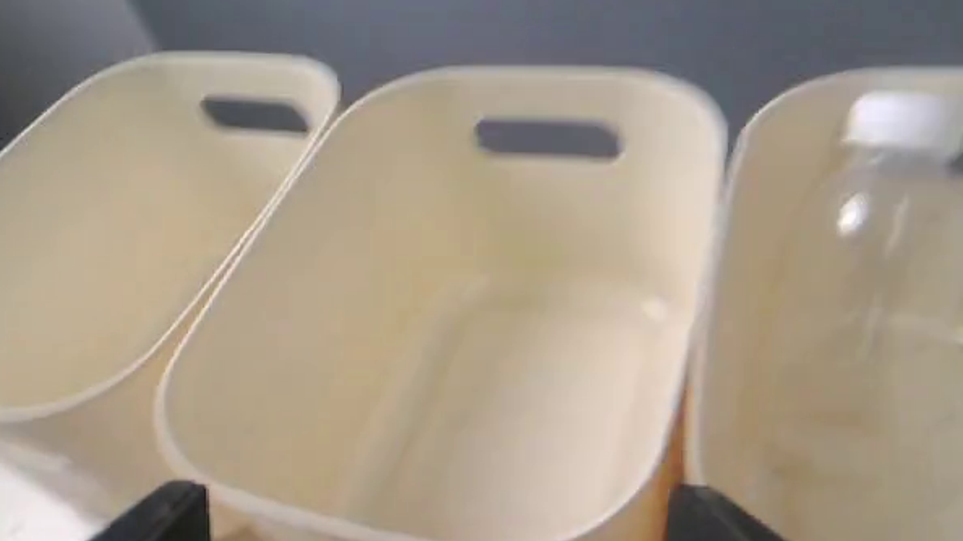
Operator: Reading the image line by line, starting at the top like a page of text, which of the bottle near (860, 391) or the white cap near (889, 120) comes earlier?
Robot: The white cap
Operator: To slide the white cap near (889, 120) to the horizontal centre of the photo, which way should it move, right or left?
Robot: Left
